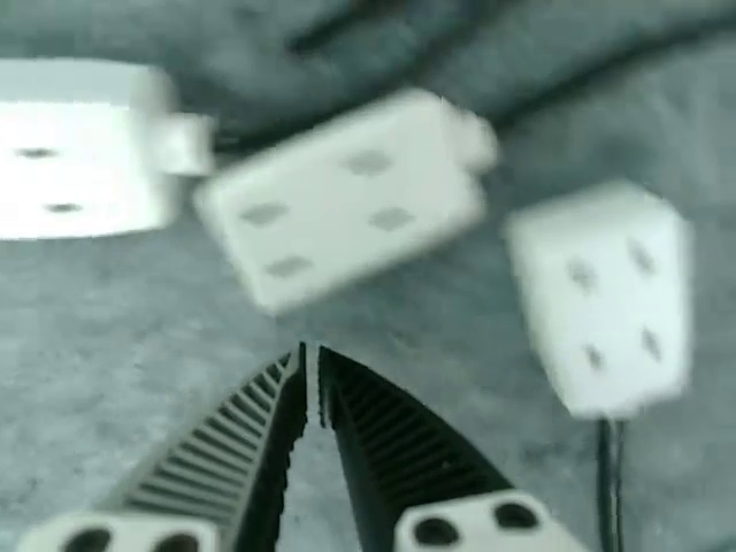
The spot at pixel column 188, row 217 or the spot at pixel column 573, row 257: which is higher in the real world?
the spot at pixel column 573, row 257
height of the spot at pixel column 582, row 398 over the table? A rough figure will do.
2 centimeters
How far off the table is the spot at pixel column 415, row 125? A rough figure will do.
2 centimeters
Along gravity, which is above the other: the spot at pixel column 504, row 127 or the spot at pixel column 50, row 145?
the spot at pixel column 50, row 145
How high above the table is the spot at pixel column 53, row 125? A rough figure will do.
3 centimeters
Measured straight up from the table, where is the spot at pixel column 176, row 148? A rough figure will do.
2 centimeters
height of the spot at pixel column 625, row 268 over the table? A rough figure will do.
2 centimeters
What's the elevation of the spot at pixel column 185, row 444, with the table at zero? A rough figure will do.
4 centimeters
